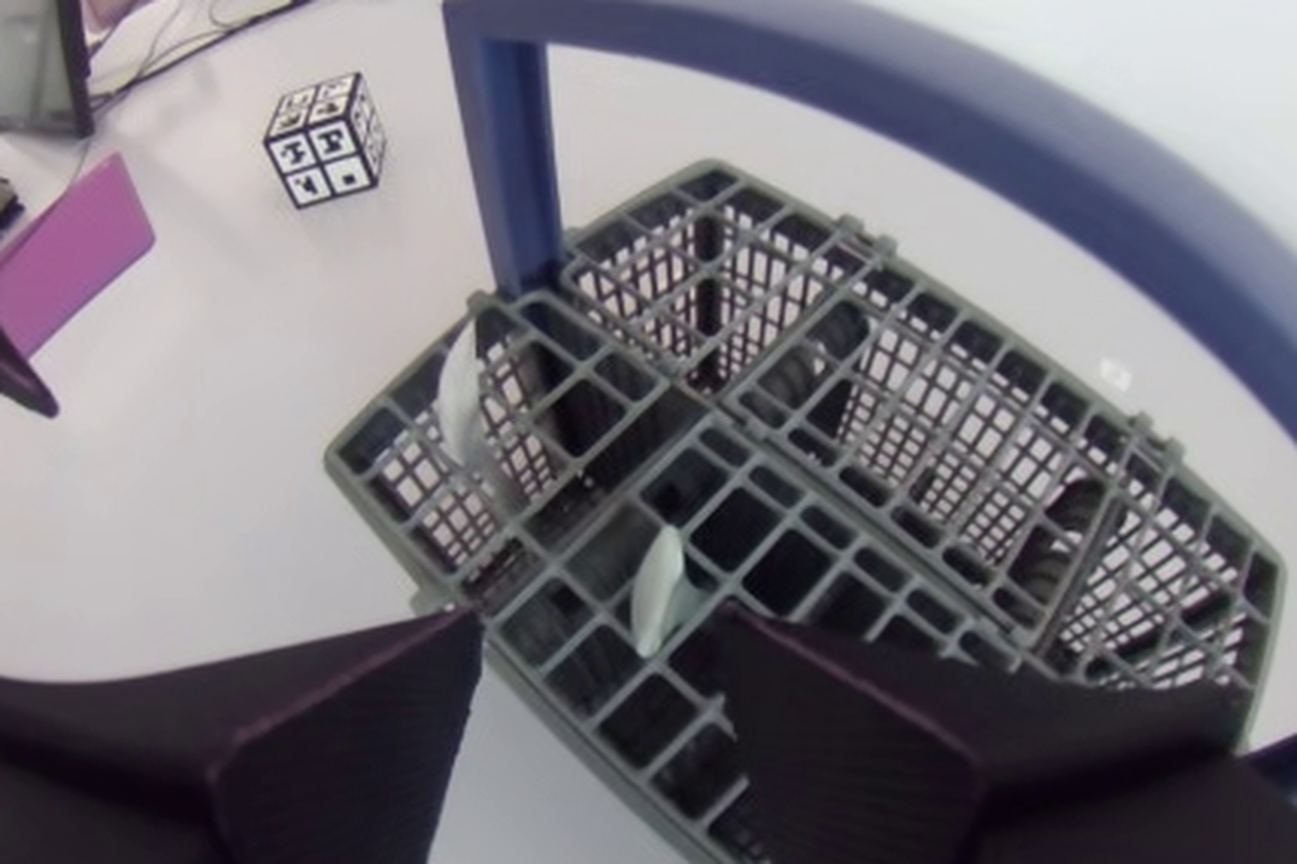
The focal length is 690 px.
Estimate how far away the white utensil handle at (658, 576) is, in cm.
13.5
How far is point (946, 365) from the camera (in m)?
0.162
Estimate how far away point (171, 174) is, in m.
0.475
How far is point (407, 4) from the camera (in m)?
0.586
